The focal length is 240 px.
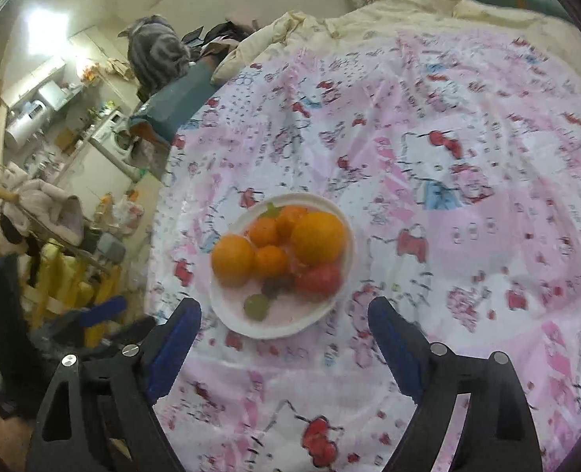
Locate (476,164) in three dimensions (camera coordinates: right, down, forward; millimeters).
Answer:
(231, -89, 228)

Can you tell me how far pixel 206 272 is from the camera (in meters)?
0.335

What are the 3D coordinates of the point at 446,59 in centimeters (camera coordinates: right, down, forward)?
(33.8, -37.7, 33.3)

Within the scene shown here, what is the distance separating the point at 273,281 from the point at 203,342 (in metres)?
0.126

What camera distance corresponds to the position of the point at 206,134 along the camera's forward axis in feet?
1.664

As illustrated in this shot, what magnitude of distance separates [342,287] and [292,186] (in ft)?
0.615

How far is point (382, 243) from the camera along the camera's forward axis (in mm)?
252

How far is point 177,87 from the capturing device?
21.09 inches

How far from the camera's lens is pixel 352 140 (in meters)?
0.338

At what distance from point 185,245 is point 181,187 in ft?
0.620

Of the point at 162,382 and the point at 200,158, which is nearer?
the point at 162,382

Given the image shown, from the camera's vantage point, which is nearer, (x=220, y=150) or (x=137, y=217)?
(x=220, y=150)

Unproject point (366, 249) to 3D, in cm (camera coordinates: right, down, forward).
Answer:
(8.3, 1.5, 26.0)

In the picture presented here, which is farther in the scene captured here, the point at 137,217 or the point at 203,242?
the point at 137,217

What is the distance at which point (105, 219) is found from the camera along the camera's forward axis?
162.1 centimetres

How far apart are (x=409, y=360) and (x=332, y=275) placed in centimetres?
16.7

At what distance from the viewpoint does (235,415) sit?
0.703 ft

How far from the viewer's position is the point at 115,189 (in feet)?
6.842

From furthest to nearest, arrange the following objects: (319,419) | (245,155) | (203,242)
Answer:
(245,155), (203,242), (319,419)

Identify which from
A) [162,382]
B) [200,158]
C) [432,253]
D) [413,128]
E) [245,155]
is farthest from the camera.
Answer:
[200,158]

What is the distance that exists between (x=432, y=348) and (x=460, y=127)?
32.9 centimetres

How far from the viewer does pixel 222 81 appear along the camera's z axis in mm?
707

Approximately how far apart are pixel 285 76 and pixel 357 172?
1.225 ft
